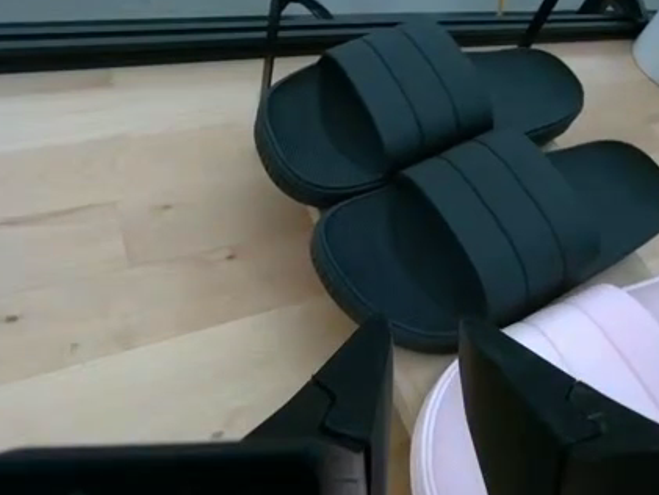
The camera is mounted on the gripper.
From where this photo was taken, how far away is the point at x=348, y=215, in centimetres? Answer in a sentence. -> The estimated depth of the point at x=348, y=215 from the camera is 25.2 cm.
Camera-to-point at x=512, y=118 range, in centimetres? Answer in a sentence. -> Judging by eye, the point at x=512, y=118 is 29.4 cm from the camera.
between the point at x=243, y=176 and the point at x=82, y=274 which is further from camera
Answer in a sentence. -> Between the point at x=243, y=176 and the point at x=82, y=274, the more distant from the lens is the point at x=243, y=176.
